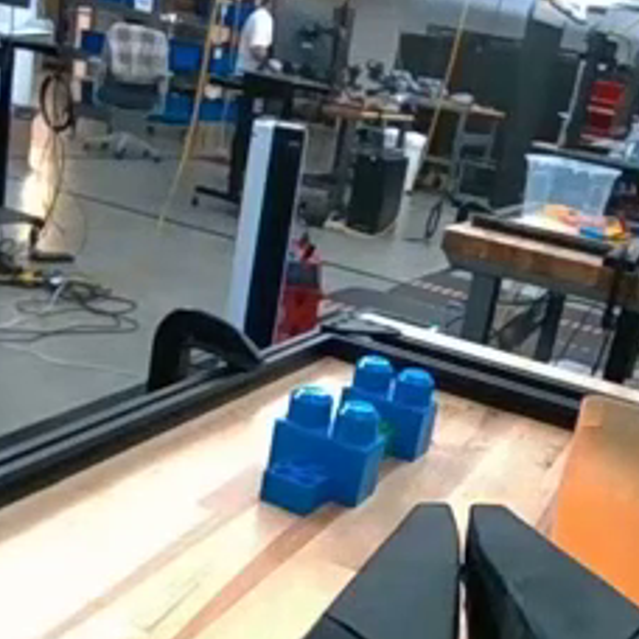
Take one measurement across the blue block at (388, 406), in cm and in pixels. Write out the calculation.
True size ~ 6.5 cm
Edges: (343, 391), (433, 421)
Size in the image = sqrt((433 - 343)**2 + (421 - 391)**2) = 95 px
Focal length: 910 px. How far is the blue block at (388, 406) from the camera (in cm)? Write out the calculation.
Distance from the camera = focal length * true size / size in the image = 910 * 6.5 / 95 = 62.3 cm
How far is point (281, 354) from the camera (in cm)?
76.7
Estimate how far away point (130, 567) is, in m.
0.45
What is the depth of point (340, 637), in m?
0.07
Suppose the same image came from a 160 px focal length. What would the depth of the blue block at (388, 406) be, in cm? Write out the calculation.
Distance from the camera = focal length * true size / size in the image = 160 * 6.5 / 95 = 10.9 cm
